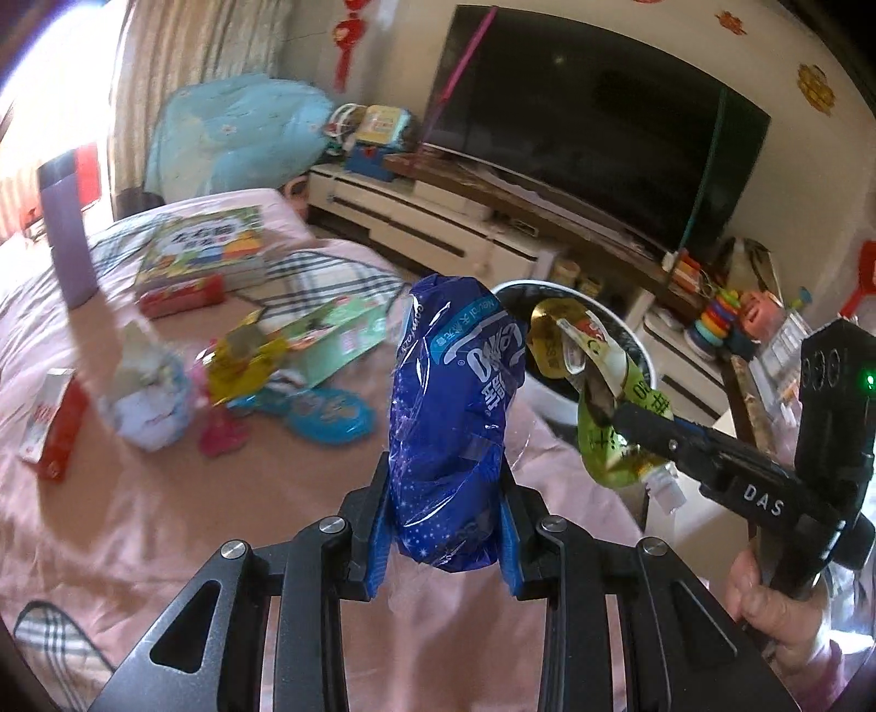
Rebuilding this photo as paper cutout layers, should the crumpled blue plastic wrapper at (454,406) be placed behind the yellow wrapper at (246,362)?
No
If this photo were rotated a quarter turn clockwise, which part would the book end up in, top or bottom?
Top
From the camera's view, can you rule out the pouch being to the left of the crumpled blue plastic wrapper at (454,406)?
Yes
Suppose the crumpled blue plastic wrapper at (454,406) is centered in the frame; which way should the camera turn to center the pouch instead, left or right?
Right
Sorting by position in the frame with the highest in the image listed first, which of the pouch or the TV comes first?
The TV
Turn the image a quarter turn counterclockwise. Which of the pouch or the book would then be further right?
The pouch
